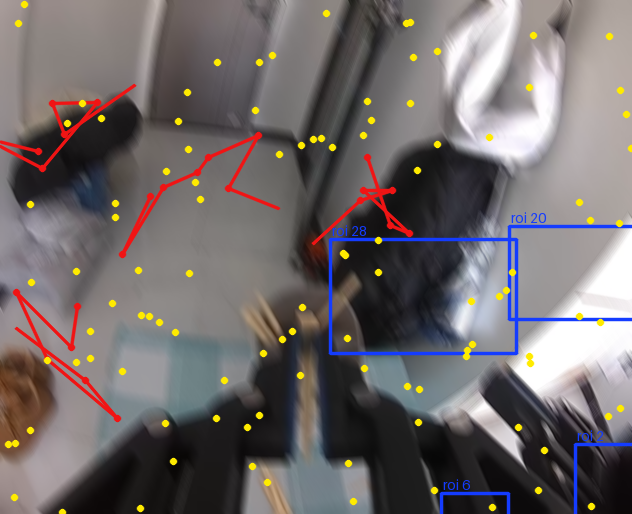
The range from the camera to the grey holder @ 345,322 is 12 inches.
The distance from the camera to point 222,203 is 56 inches.
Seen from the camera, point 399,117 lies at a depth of 32 inches.
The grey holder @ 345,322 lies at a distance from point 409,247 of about 8 inches.
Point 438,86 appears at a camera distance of 25 inches.
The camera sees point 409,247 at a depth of 18 inches.
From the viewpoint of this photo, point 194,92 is 76 inches away.
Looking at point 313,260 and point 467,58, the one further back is point 313,260.
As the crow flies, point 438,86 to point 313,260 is 31 inches.
